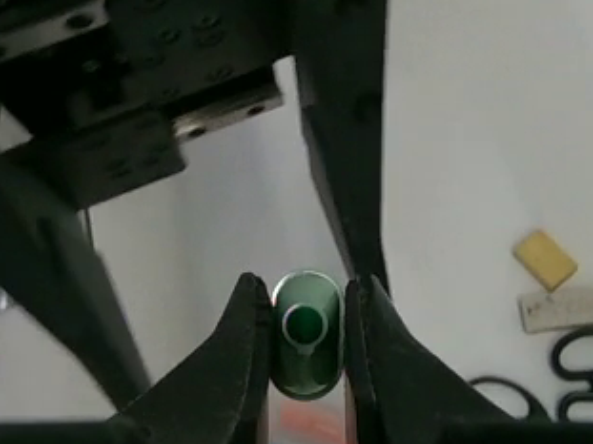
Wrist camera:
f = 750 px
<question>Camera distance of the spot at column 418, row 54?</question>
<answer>0.525 m</answer>
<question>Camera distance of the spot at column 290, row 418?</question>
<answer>0.440 m</answer>
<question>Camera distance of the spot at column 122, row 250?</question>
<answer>0.513 m</answer>
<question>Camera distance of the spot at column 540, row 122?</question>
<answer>0.483 m</answer>
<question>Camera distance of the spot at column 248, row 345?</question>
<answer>0.106 m</answer>
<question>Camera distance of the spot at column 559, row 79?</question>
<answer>0.493 m</answer>
